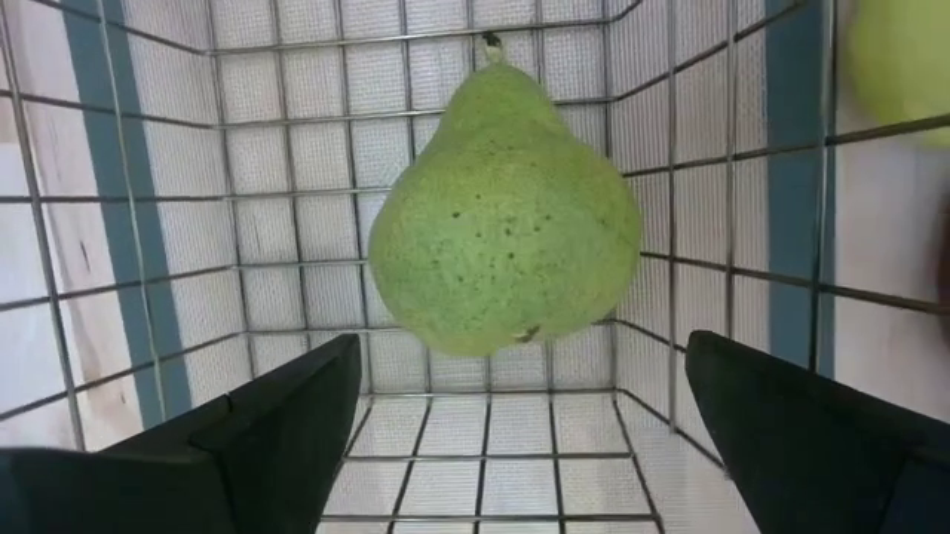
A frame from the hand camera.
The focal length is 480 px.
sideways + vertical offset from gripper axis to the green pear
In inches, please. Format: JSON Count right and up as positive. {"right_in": -0.2, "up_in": 1.1}
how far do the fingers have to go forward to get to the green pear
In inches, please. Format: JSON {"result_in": 0.5}
